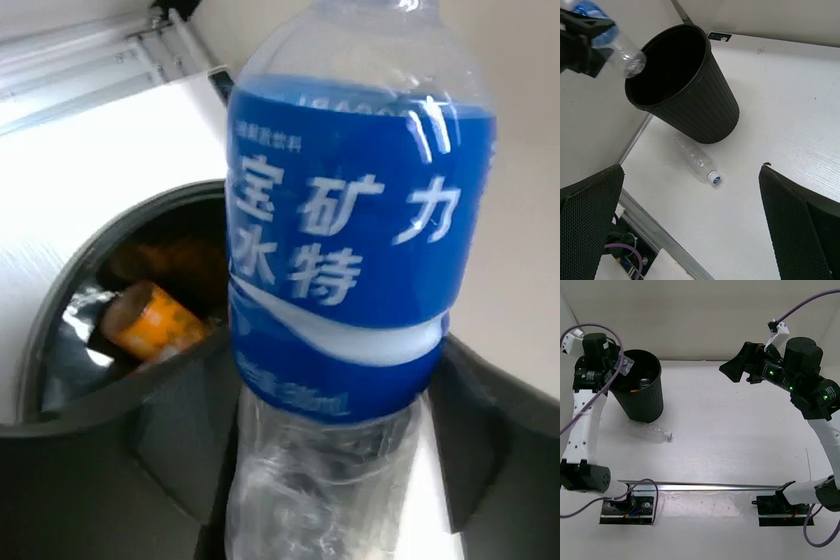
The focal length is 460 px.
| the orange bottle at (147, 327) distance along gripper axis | 14.9cm |
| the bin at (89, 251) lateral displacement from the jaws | 11.4cm left |
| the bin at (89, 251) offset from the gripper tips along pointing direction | 6.2cm |
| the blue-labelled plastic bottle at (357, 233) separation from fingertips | 7.1cm |
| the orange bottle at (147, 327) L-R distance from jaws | 17.8cm left |
